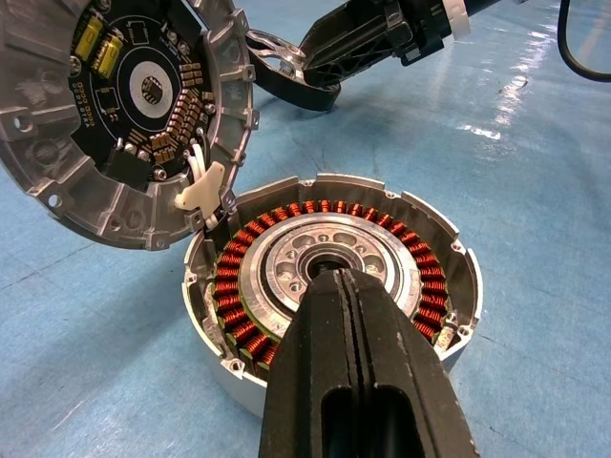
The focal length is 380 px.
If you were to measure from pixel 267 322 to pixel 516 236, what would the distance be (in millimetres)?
136

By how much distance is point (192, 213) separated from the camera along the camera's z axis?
0.123 m

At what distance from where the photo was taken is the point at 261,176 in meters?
0.205

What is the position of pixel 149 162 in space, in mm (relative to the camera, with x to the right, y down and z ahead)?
(-47, -22, 111)

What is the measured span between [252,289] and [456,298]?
6.6 cm

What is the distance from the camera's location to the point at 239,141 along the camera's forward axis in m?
0.142

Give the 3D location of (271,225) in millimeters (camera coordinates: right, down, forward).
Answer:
(-13, -4, 142)

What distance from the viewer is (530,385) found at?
0.420 ft

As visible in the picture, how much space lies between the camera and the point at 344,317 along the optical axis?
76mm

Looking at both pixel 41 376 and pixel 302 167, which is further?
pixel 302 167

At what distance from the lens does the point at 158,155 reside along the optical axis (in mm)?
113

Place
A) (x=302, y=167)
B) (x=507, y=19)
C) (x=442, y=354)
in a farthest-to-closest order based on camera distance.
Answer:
(x=507, y=19)
(x=302, y=167)
(x=442, y=354)

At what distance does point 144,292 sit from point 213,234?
0.136ft

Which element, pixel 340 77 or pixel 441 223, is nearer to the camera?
pixel 441 223

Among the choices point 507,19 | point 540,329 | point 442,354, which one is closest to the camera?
point 442,354

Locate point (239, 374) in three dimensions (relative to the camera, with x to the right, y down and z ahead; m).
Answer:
(-0.017, 0.035, 0.095)

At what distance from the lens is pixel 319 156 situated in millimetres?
221

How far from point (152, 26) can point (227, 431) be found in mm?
121

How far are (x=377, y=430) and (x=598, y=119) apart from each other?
0.315 metres

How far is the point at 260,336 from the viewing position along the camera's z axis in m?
0.109

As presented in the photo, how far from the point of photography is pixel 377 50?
21.1 cm

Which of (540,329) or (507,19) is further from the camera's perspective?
(507,19)
